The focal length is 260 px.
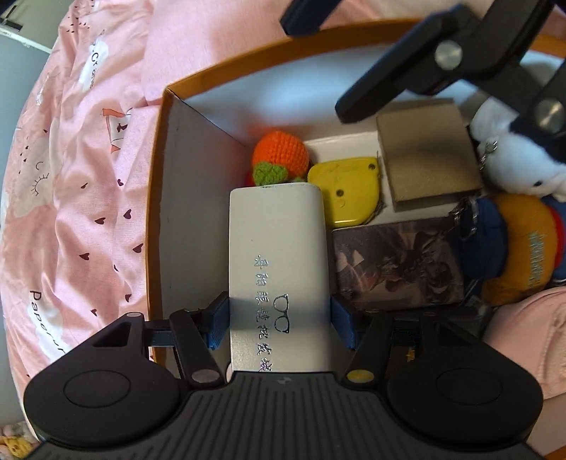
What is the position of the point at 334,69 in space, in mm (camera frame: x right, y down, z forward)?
(28, -90, 122)

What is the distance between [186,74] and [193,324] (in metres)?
0.206

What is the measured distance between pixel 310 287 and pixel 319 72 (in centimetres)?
11.6

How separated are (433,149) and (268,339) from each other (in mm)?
143

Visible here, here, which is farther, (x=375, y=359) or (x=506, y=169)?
(x=506, y=169)

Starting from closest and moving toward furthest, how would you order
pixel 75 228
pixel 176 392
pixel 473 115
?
pixel 176 392, pixel 473 115, pixel 75 228

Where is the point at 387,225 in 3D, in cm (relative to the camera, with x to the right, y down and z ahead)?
(6.7, -0.6, 16.1)

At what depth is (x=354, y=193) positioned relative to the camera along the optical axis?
17.3cm

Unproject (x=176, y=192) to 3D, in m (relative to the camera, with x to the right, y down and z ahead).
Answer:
(-0.057, -0.023, 0.133)

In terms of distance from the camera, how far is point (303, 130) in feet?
0.633

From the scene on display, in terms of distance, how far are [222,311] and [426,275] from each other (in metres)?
0.124

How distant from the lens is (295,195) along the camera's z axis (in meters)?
0.143

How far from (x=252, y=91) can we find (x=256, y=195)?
0.062 metres

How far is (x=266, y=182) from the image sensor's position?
17.9 cm

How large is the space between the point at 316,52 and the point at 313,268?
11.1 centimetres

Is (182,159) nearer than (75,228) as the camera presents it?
Yes

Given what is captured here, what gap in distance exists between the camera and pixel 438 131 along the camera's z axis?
13.1cm

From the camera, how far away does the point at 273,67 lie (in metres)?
0.119

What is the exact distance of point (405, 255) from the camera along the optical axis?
155mm

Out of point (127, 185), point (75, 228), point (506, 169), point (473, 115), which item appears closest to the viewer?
point (506, 169)

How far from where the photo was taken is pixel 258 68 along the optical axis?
11.8cm

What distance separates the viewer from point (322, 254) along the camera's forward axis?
0.138m

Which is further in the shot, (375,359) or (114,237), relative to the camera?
(114,237)
